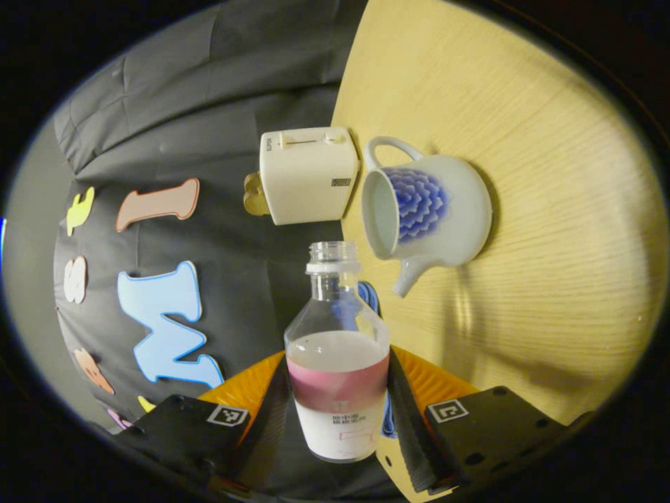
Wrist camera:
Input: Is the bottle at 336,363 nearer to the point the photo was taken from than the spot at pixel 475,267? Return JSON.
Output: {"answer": true}
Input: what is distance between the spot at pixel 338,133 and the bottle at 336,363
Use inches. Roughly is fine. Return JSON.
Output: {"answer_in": 15}
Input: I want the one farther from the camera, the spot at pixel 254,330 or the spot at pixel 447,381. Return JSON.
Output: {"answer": "spot at pixel 254,330"}
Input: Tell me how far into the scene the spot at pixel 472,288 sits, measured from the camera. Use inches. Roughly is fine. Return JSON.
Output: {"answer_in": 6}
